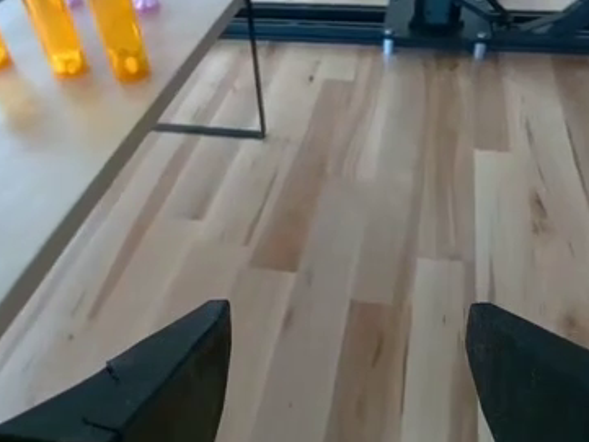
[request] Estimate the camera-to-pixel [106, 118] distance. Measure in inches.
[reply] 11.9
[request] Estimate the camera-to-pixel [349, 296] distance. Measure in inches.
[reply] 15.1
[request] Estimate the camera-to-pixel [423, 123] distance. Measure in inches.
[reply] 20.9
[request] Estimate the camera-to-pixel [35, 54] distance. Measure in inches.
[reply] 14.4
